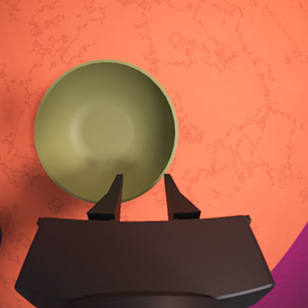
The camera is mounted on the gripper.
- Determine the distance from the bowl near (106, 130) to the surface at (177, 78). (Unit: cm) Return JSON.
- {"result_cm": 9.7}
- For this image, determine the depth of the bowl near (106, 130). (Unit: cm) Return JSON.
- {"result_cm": 21.3}
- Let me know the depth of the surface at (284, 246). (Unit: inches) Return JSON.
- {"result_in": 10.8}
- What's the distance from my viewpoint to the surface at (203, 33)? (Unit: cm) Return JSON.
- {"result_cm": 20.8}
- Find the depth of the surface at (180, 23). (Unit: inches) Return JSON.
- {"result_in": 8.0}
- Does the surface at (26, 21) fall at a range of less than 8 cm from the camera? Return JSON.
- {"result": false}
